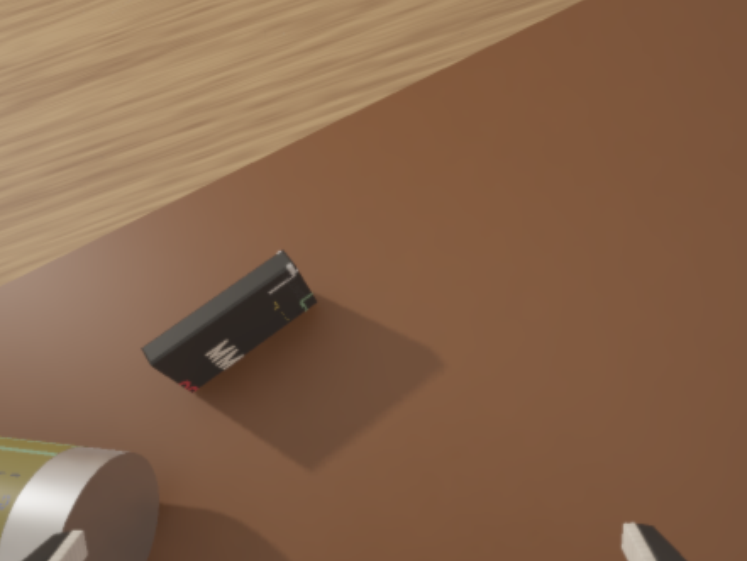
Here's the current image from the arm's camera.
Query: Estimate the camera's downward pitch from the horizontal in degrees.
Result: 62
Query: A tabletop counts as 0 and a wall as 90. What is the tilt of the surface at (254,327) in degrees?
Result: 90
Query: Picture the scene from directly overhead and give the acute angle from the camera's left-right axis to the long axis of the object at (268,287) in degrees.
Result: 36
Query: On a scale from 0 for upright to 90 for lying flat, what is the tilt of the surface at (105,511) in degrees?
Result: 0
